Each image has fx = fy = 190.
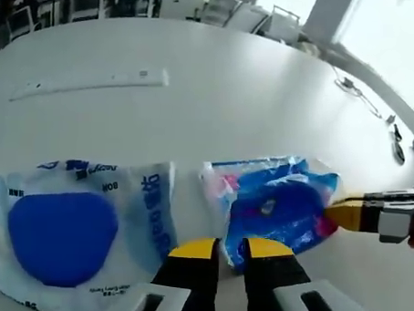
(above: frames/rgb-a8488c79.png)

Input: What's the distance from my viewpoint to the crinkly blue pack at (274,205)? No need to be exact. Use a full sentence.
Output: The z-distance from the camera to the crinkly blue pack at (274,205) is 16 centimeters.
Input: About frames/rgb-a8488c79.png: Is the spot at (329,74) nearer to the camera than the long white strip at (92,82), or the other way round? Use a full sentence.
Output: Measured from the camera, the closer of the long white strip at (92,82) and the spot at (329,74) is the long white strip at (92,82).
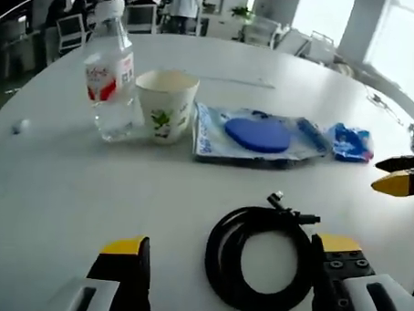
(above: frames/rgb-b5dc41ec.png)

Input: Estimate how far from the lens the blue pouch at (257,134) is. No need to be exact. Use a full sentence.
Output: The depth at the blue pouch at (257,134) is 28 centimeters.
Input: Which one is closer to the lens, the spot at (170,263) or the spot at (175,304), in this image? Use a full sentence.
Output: Of the spot at (170,263) and the spot at (175,304), the lower depth value goes to the spot at (175,304).
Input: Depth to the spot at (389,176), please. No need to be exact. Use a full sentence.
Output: The spot at (389,176) appears at a camera distance of 14 centimeters.
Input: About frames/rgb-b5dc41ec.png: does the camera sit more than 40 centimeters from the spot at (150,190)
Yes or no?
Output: no
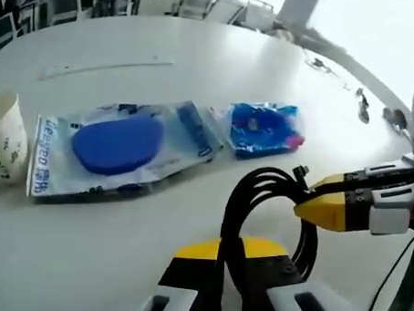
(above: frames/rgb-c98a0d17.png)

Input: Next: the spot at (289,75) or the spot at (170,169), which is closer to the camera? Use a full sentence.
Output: Comparing how far the spot at (289,75) and the spot at (170,169) are from the camera, the nearer is the spot at (170,169).
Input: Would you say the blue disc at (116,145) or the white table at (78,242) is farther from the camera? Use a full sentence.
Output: As for the blue disc at (116,145) and the white table at (78,242), the farther away is the blue disc.
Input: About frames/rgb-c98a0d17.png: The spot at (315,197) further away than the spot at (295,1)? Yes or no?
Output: no
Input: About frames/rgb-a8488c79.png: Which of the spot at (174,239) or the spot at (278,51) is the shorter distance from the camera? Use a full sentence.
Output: Measured from the camera, the closer of the spot at (174,239) and the spot at (278,51) is the spot at (174,239).
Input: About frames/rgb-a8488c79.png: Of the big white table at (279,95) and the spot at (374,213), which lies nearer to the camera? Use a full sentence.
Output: Of the big white table at (279,95) and the spot at (374,213), nearest the camera position is the spot at (374,213).
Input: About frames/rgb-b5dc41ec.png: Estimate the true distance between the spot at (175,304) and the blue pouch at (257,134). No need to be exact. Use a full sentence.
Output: The distance from the spot at (175,304) to the blue pouch at (257,134) is 24 centimeters.
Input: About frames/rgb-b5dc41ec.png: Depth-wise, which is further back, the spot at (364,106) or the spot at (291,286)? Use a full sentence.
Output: Of the pair the spot at (364,106) and the spot at (291,286), the one farther out is the spot at (364,106).
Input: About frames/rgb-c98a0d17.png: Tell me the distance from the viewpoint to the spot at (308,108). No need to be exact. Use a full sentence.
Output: The spot at (308,108) sits 39 centimeters from the camera.
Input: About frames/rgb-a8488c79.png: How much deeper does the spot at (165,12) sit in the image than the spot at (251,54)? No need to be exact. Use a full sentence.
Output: The distance from the camera to the spot at (165,12) exceeds that to the spot at (251,54) by 167 centimeters.
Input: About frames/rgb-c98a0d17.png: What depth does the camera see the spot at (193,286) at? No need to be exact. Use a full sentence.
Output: The z-distance from the camera to the spot at (193,286) is 6 centimeters.
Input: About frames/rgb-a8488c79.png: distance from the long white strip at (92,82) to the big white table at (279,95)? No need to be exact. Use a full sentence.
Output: As the crow flies, the long white strip at (92,82) to the big white table at (279,95) is 34 centimeters.
